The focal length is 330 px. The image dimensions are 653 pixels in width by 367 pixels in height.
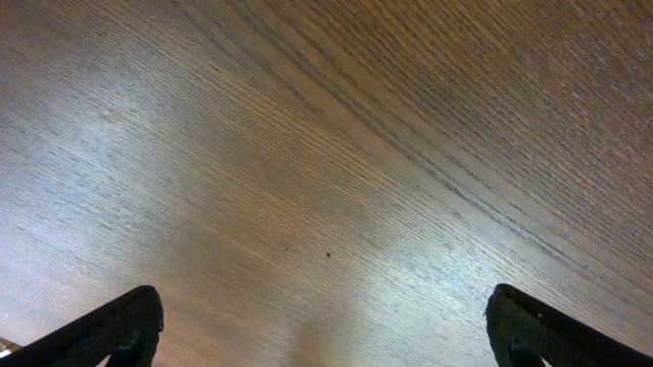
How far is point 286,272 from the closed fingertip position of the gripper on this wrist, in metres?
0.125

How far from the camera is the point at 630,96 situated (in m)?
0.130

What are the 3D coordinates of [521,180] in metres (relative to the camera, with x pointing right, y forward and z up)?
(0.091, 0.155, 0.002)

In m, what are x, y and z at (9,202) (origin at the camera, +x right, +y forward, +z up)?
(-0.215, 0.222, -0.012)

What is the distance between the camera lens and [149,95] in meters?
0.162

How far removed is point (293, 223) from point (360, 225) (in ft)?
0.128

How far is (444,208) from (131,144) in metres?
0.171

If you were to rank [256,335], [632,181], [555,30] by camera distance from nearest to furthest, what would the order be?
1. [555,30]
2. [632,181]
3. [256,335]

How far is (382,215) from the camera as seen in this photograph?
179 millimetres

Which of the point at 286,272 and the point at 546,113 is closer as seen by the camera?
the point at 546,113

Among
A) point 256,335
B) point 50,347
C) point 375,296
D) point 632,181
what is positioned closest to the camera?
point 50,347

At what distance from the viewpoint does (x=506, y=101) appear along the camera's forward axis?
13.8cm

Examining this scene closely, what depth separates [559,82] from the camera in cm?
13.1

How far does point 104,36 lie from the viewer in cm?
15.0

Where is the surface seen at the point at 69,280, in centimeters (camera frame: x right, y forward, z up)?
(-20.6, 26.1, -7.7)

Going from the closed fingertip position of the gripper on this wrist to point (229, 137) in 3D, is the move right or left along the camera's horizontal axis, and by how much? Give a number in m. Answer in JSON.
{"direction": "left", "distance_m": 0.049}

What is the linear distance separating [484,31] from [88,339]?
153 millimetres

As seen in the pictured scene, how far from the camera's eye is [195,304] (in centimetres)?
25.0

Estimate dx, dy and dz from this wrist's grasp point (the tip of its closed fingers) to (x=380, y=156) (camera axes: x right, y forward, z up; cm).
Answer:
(2.6, 6.5, 4.7)

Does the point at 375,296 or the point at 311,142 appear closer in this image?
the point at 311,142

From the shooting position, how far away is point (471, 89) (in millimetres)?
137

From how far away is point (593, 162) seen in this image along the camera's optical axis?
146mm

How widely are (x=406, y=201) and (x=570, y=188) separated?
2.98 inches

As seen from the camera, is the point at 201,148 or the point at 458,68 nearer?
the point at 458,68

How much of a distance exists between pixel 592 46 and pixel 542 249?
0.333 ft

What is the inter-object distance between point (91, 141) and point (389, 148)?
163 mm

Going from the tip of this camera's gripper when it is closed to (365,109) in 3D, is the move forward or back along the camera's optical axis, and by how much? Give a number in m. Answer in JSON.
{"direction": "forward", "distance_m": 0.054}
